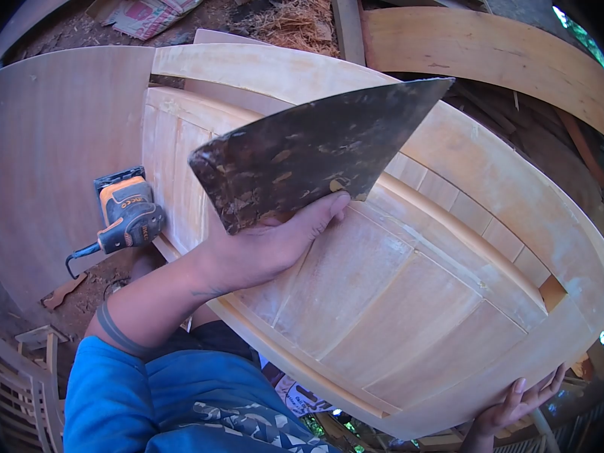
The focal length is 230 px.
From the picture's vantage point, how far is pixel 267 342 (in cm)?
31.2

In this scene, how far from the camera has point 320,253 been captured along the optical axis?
20.2 centimetres

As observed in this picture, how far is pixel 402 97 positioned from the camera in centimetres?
7.0

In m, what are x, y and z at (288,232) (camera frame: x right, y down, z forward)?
(-0.008, 0.004, 0.139)

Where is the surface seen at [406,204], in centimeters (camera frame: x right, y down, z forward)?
(7.3, -1.5, 15.1)

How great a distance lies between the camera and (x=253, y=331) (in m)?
0.320

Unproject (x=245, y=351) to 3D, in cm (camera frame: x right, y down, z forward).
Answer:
(-12.0, 26.9, 44.0)

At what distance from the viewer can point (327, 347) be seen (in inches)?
9.66

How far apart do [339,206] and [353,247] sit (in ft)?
0.168

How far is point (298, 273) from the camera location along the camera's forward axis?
225 millimetres

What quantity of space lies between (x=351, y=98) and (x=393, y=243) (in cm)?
12.7

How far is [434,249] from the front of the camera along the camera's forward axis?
14.9 centimetres

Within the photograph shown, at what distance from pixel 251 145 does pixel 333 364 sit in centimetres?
27.6

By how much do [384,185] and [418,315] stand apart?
11.4 cm

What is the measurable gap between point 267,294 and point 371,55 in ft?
3.361

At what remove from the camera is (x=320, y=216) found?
0.141 meters

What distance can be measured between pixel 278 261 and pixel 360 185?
71 mm

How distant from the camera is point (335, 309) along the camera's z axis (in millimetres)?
217
